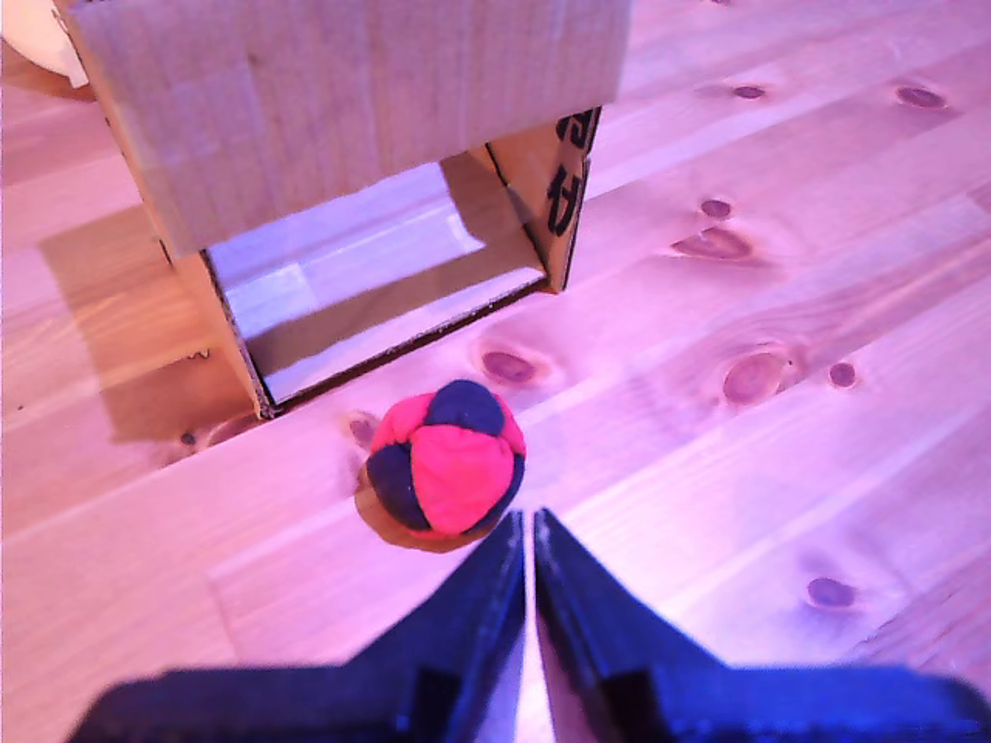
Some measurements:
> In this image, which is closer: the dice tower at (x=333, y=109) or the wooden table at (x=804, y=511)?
The dice tower is nearer.
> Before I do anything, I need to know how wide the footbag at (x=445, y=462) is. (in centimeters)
I'd put it at 6 cm.
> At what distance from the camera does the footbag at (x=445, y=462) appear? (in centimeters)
The depth is 23 cm.
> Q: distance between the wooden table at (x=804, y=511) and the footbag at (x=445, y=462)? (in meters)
The distance is about 0.15 m.
